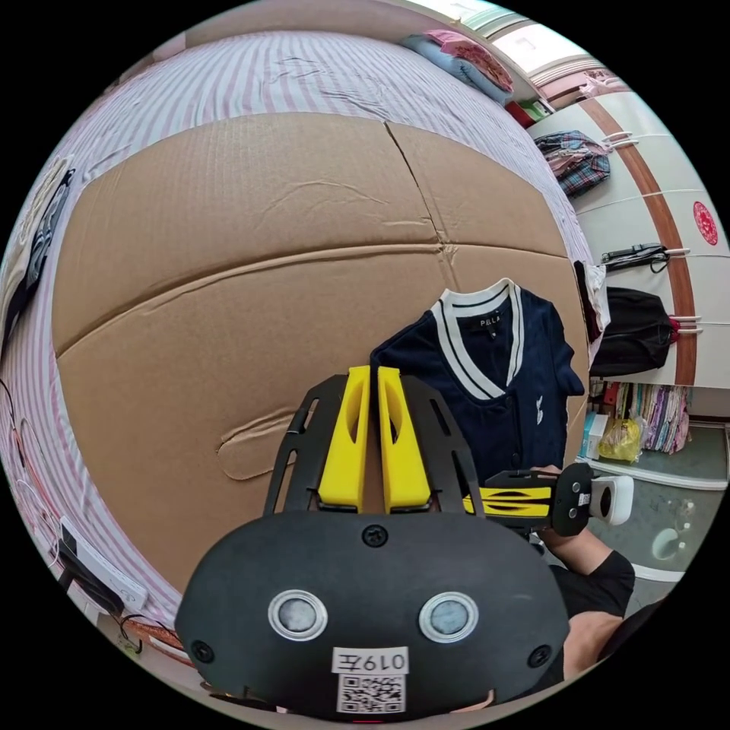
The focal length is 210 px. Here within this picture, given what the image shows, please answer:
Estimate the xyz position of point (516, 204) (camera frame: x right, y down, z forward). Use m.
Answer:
(0.468, -0.523, 0.459)

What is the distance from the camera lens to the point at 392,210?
0.941 feet

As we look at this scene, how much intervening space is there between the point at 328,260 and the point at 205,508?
0.36 metres

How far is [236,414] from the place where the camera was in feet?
0.71

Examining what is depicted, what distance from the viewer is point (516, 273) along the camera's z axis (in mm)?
429

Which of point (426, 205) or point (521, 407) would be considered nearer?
point (426, 205)

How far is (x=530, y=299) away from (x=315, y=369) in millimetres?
525

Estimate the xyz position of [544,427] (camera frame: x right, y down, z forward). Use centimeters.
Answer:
(50.4, 16.7, 48.1)

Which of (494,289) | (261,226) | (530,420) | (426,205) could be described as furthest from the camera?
(530,420)

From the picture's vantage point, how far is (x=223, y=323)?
208 millimetres

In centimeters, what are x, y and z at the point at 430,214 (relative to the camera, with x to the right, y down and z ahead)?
(11.0, -28.1, 31.8)

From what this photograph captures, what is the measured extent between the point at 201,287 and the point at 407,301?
10.81 inches

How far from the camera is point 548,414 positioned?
491 mm

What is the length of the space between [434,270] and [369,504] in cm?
38.0

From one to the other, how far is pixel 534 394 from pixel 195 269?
0.69 meters

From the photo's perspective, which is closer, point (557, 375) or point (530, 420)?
point (530, 420)

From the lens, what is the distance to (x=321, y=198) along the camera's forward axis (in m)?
0.24

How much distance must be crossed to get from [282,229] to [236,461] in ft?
0.96

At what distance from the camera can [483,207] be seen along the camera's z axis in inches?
15.06

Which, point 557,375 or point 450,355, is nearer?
point 450,355

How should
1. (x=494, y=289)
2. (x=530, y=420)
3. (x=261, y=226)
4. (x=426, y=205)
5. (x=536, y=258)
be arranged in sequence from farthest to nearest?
(x=536, y=258) → (x=530, y=420) → (x=494, y=289) → (x=426, y=205) → (x=261, y=226)

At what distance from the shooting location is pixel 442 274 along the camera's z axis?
0.33 metres

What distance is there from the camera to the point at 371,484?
281 mm
